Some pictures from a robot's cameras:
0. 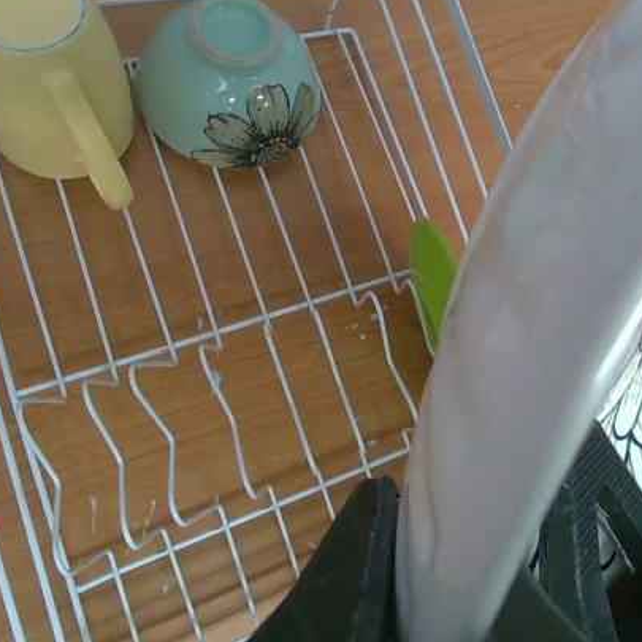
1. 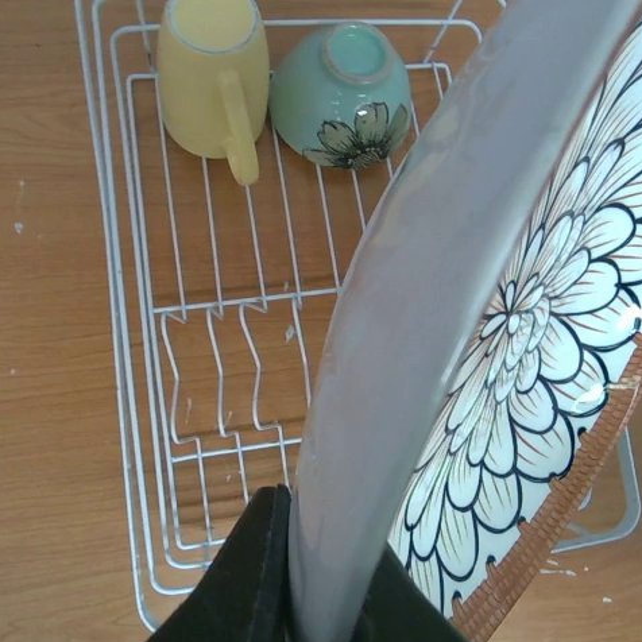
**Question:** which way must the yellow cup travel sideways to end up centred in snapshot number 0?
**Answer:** right

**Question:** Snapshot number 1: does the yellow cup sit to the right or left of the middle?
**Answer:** left

